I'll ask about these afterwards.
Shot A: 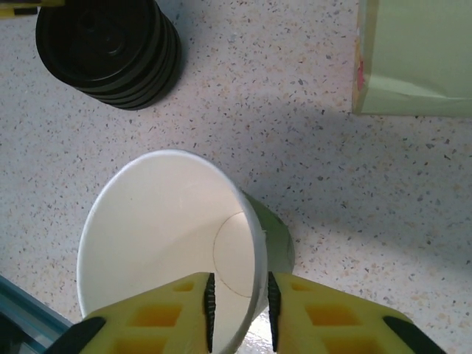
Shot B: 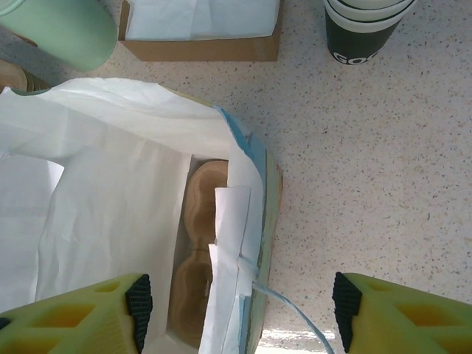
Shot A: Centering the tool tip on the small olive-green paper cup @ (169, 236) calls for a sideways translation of 4.0 centimetres to the left.
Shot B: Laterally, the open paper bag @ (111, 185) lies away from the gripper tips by 10.4 centimetres to the left.
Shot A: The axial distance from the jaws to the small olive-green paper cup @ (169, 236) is 6.4 centimetres.
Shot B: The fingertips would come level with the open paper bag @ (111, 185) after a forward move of 13.9 centimetres.
